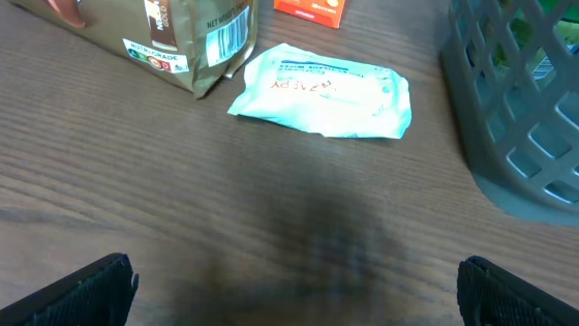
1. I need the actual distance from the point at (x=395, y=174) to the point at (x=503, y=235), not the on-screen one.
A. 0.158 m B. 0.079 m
B. 0.079 m
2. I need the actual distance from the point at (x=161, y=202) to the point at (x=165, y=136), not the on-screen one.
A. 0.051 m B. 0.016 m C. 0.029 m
A. 0.051 m
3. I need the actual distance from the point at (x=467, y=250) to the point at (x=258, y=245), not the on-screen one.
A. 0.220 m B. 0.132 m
B. 0.132 m
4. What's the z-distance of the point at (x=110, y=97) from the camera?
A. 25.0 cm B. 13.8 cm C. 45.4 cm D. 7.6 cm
A. 25.0 cm
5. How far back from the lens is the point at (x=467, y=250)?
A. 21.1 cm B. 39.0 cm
A. 21.1 cm
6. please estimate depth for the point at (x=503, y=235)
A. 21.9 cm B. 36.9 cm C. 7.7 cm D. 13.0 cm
A. 21.9 cm
